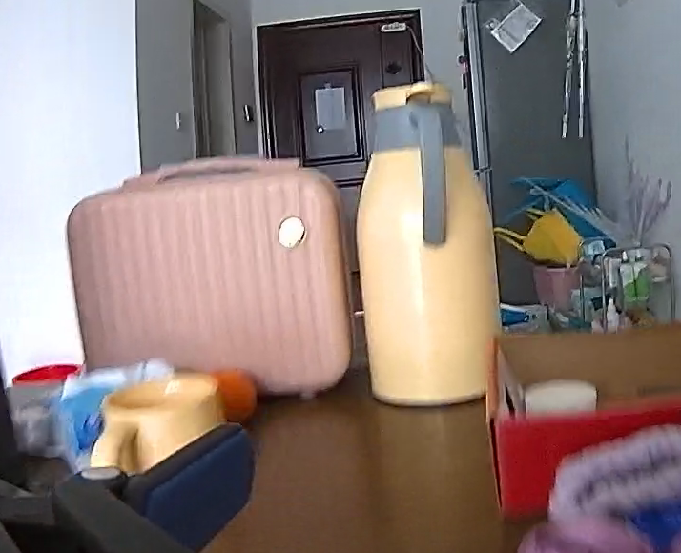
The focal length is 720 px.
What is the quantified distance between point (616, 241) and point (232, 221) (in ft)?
6.866

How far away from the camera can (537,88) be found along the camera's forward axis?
318.5 centimetres

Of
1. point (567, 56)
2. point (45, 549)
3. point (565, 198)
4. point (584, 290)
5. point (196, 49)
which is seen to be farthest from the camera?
point (196, 49)

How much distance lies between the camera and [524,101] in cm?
321.1

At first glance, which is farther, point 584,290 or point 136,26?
point 136,26

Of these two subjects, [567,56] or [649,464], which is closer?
[649,464]

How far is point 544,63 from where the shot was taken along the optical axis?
3.152 meters

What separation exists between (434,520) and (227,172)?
1.503 feet

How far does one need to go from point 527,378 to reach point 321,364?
0.216m

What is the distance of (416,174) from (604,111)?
257.0 centimetres

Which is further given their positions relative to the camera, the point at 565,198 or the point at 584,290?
the point at 565,198

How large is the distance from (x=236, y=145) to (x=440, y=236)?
4.010m

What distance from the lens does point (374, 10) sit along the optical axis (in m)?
4.850

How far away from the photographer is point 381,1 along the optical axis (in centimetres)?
483.1

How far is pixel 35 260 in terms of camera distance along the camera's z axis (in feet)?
9.907

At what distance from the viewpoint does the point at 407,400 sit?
69.7 centimetres

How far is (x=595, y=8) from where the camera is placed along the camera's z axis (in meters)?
2.821

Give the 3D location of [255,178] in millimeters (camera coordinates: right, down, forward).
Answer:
(-89, -99, 724)

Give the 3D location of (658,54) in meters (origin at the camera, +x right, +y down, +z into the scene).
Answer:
(1.044, -0.749, 2.133)

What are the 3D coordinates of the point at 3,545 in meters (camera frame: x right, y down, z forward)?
(-0.042, 0.032, 0.076)

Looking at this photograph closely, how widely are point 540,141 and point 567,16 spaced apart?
2.041ft

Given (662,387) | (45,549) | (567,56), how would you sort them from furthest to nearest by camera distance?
(567,56) > (662,387) > (45,549)

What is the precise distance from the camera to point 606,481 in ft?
1.221
